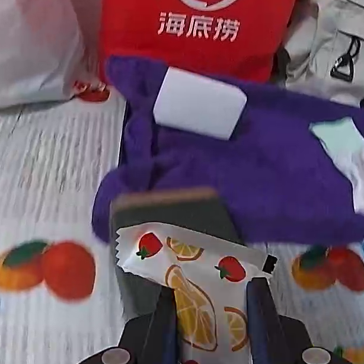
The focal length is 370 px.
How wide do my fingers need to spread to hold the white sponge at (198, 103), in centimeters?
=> Best guess: 5.6 cm.
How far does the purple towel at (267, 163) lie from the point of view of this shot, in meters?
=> Somewhere near 0.387 m.
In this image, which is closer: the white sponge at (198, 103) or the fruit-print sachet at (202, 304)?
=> It looks like the fruit-print sachet is nearer.
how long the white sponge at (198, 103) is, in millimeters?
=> My estimate is 86 mm.
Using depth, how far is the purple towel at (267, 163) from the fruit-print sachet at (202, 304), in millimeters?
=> The distance is about 290 mm.
